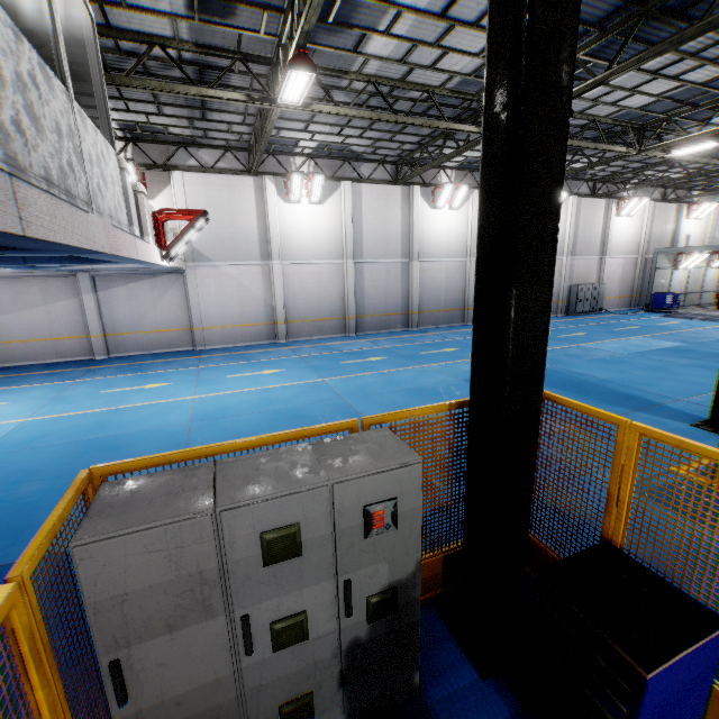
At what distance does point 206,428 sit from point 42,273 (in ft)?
41.0

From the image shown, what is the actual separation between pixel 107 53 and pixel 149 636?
12952mm

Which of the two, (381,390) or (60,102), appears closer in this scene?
(60,102)

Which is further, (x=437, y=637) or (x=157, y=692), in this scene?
(x=437, y=637)

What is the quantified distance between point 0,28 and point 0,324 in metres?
17.4

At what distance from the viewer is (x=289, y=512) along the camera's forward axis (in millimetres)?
2221

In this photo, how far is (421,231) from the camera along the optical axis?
813 inches

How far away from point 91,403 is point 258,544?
10879 mm

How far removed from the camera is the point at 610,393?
32.9 ft

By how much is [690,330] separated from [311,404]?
2099cm

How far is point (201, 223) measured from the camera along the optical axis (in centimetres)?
939

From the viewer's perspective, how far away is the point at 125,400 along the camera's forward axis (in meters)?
10.6

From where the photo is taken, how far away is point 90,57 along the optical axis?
5.24 m

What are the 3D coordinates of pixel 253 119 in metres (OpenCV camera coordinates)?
(-4.01, -9.06, 13.58)

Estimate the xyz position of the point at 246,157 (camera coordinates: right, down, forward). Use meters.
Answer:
(-5.24, -9.35, 16.67)

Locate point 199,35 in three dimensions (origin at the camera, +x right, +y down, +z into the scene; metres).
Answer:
(-3.89, -7.87, 8.73)

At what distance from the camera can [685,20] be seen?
338 inches

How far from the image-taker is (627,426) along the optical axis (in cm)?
297

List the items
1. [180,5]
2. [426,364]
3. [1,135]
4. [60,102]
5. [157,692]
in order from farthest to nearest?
[426,364] > [180,5] > [60,102] > [1,135] > [157,692]

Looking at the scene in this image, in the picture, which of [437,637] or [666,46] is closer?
[437,637]

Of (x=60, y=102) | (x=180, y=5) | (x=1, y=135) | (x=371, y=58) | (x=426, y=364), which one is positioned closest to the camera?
(x=1, y=135)

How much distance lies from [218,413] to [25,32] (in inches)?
396

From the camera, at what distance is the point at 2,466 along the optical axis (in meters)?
7.00
